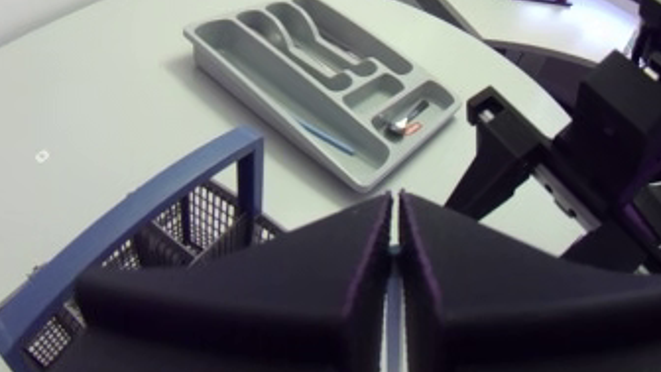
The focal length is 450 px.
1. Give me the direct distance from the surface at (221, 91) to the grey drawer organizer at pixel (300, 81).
roughly 11.6 cm
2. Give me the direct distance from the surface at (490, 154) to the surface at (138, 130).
roughly 45.7 cm
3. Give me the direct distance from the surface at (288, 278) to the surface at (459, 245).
roughly 2.8 cm
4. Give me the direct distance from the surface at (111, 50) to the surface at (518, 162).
roughly 63.3 cm
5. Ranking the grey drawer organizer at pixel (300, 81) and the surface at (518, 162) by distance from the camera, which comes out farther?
the grey drawer organizer at pixel (300, 81)
